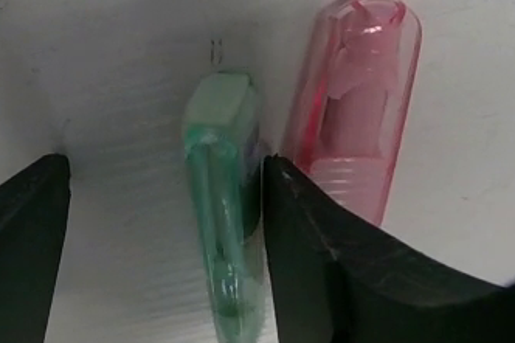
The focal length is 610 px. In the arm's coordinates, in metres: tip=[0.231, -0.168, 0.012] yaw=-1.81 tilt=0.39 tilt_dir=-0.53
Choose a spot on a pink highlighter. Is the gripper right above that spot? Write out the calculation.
Pink highlighter: at (357, 76)
Going straight down, the gripper lands at: (162, 161)
Gap right in the image ≈ 0.043 m
Gap up in the image ≈ 0.026 m
Image right, in the arm's axes = (cos(yaw), sin(yaw)) = (cos(-1.81), sin(-1.81)) = (-0.237, -0.972)
Image up, in the arm's axes = (-sin(yaw), cos(yaw)) = (0.972, -0.237)
Move = gap right × image right + gap up × image up = 0.043 × (-0.237, -0.972) + 0.026 × (0.972, -0.237) = (0.015, -0.048) m
Target = tip + move = (0.231, -0.168) + (0.015, -0.048) = (0.246, -0.216) m
Distance to move = √(0.015² + (-0.048)²) = 0.050 m
Lined up (within 0.02 m)? 0.050 ≥ 0.02, so no
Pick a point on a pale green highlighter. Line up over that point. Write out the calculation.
Pale green highlighter: at (222, 151)
Going straight down, the gripper lands at: (162, 161)
Gap right in the image ≈ 0.012 m
Gap up in the image ≈ 0.015 m
Image right, in the arm's axes = (cos(yaw), sin(yaw)) = (cos(-1.81), sin(-1.81)) = (-0.237, -0.972)
Image up, in the arm's axes = (-sin(yaw), cos(yaw)) = (0.972, -0.237)
Move = gap right × image right + gap up × image up = 0.012 × (-0.237, -0.972) + 0.015 × (0.972, -0.237) = (0.012, -0.015) m
Target = tip + move = (0.231, -0.168) + (0.012, -0.015) = (0.243, -0.183) m
Distance to move = √(0.012² + (-0.015)²) = 0.019 m
Already lined up (within 0.02 m)? 0.019 < 0.02, so yes
